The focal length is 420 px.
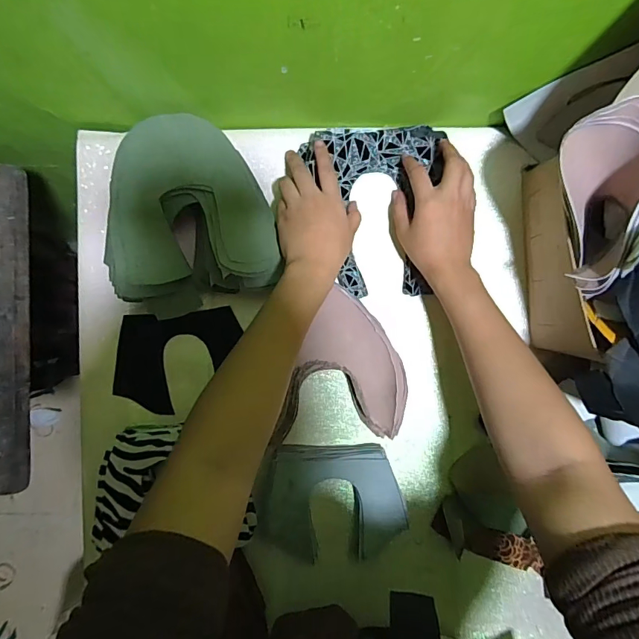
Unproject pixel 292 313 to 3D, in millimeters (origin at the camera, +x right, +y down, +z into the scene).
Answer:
(-24, -6, 378)

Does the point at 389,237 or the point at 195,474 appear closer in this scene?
the point at 195,474

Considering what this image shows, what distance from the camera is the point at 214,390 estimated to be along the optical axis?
0.332 metres

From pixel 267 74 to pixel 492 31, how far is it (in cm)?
18.9

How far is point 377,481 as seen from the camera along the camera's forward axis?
46.7cm

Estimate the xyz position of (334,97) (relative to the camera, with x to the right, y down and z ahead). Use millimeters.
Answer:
(15, -215, 410)

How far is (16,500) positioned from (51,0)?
1373 millimetres

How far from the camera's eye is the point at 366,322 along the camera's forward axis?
17.84 inches

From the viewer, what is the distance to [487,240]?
491 mm

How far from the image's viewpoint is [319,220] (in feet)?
1.369

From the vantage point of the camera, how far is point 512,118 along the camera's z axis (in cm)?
43.1

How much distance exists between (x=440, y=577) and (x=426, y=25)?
54.7 centimetres

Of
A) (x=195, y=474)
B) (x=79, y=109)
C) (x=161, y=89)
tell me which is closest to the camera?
(x=195, y=474)

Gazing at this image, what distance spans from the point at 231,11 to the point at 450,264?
0.279 metres

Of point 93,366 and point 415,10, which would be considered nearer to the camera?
point 415,10

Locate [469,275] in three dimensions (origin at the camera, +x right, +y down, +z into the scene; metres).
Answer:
(0.148, -0.044, 0.416)

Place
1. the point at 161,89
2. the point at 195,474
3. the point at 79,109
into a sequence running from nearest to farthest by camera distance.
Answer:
1. the point at 195,474
2. the point at 161,89
3. the point at 79,109

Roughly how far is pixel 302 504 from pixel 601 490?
11.57 inches

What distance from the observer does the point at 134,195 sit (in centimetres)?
42.6

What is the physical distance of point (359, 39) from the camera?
1.077 ft

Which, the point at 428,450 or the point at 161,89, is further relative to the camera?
the point at 428,450

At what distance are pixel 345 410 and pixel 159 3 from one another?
407mm

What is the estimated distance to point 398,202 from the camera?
0.459 m
